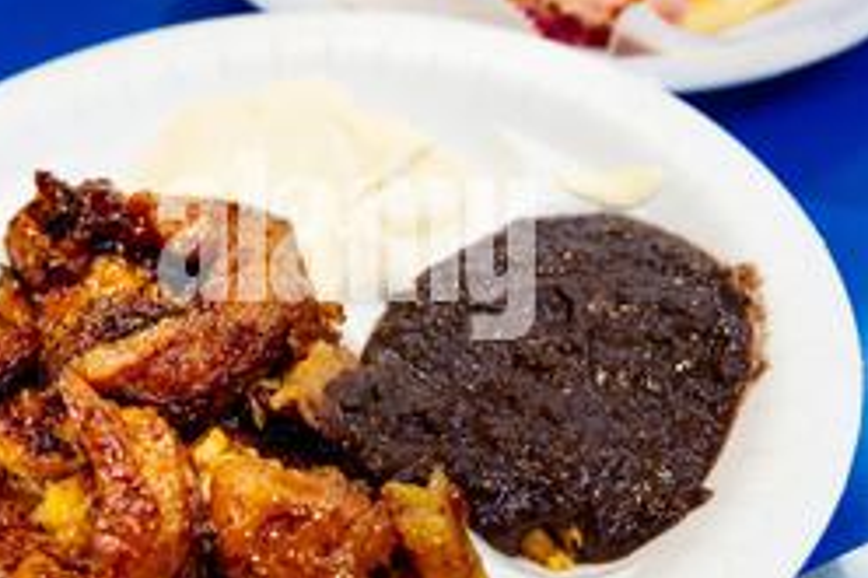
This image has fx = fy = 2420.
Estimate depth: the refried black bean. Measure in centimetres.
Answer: 56.5 cm
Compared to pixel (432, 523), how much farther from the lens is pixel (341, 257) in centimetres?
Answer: 9.7 cm
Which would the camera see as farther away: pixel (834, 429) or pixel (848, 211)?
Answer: pixel (848, 211)
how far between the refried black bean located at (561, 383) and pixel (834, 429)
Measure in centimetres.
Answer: 6.5 cm
